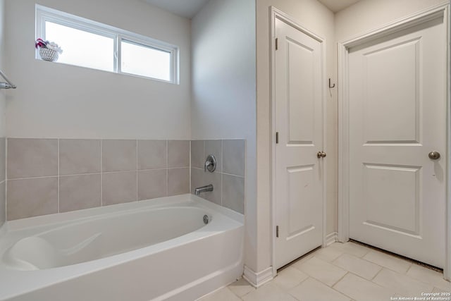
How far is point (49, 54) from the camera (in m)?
1.57
